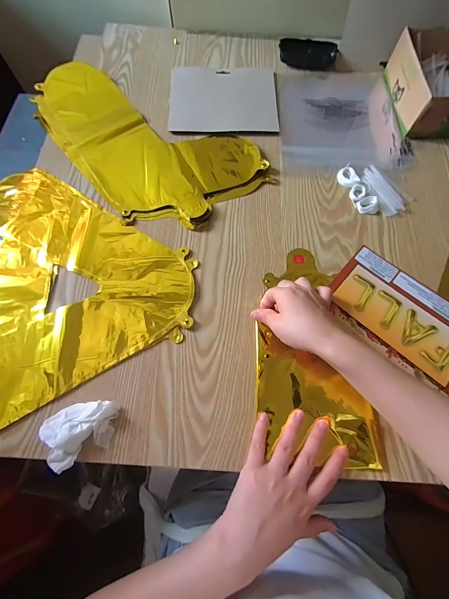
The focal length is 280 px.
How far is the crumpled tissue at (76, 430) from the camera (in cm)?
31.7
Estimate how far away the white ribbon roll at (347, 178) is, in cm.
45.7
